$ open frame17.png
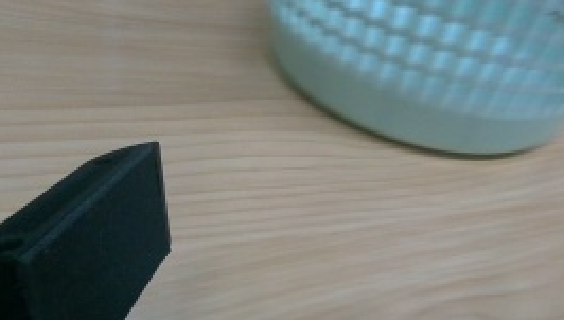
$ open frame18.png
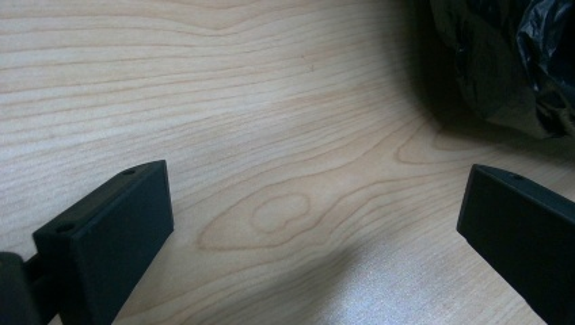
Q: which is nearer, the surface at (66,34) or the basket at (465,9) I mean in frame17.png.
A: The basket at (465,9)
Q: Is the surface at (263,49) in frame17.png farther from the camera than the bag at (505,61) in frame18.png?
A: Yes
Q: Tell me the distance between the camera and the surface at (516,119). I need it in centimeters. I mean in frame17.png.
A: Approximately 19.3 cm
